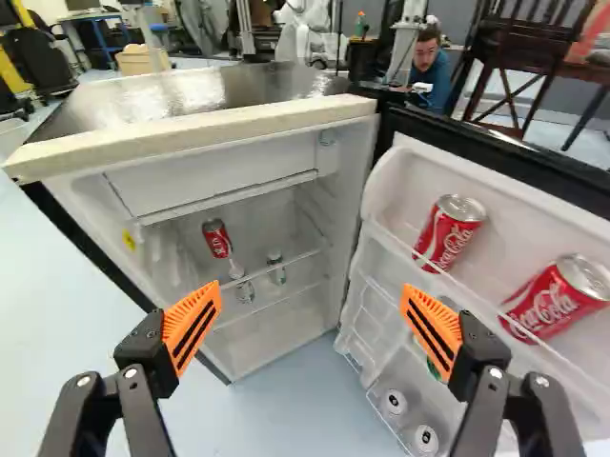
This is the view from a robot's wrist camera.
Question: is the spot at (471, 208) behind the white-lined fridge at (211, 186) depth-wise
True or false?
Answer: false

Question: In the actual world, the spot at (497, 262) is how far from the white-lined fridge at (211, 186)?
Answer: ~439 mm

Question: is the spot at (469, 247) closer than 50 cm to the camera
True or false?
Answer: true

